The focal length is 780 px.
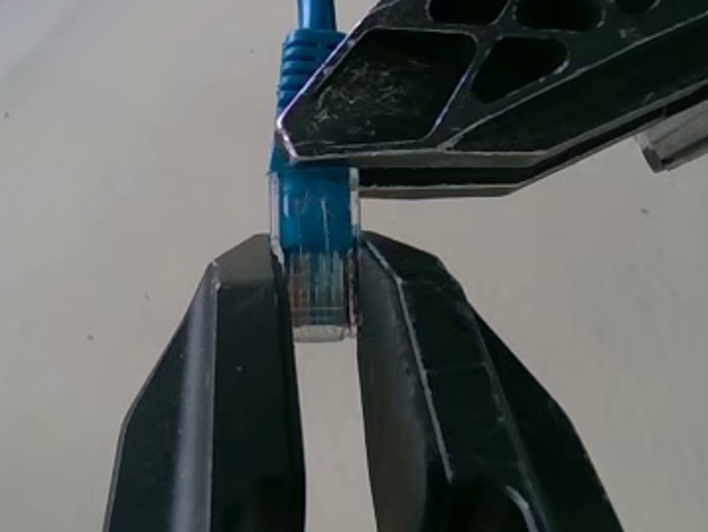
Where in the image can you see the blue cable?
(310, 42)

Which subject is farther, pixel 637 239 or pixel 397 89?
pixel 637 239

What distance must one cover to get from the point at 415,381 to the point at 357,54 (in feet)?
0.14

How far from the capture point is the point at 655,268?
0.22 metres

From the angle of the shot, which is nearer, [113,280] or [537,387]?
[537,387]

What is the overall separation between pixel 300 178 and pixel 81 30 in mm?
264

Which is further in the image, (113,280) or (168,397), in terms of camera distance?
(113,280)

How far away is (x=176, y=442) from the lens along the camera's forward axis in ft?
0.21

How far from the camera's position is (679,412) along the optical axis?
185 millimetres

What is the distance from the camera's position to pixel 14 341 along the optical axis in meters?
0.20

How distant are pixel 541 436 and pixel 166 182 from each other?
196mm

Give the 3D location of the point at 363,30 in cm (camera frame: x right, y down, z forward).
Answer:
(0.1, -2.8, 9.1)

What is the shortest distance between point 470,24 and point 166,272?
0.14m

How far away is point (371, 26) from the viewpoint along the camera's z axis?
0.09 m

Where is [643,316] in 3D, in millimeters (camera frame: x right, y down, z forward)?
(72, 12, 206)

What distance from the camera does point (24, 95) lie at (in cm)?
28.3

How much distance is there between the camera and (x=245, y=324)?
76 millimetres

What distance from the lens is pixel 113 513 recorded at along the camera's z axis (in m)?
0.06
